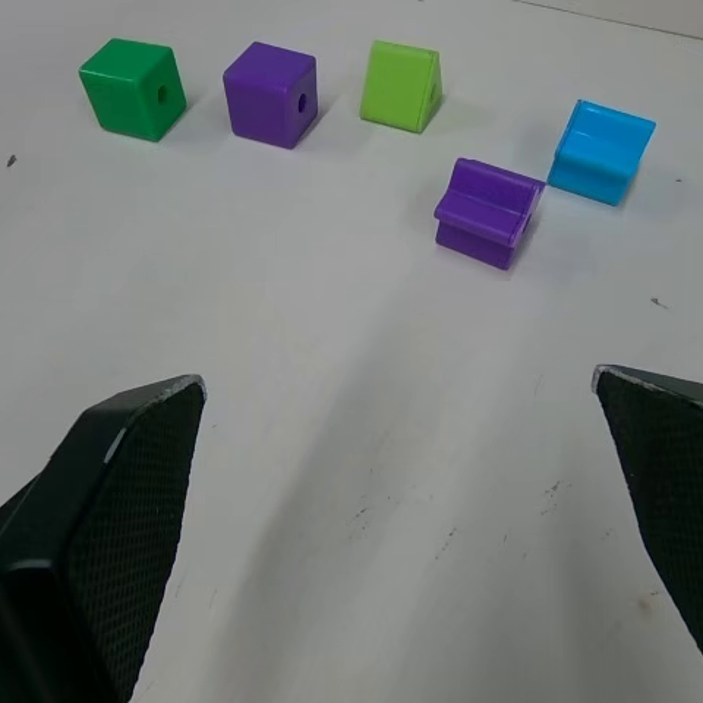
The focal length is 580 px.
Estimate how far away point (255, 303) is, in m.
0.20
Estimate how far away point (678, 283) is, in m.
0.22
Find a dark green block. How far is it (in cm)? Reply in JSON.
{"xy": [134, 88], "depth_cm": 22.3}
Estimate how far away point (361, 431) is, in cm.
17.6
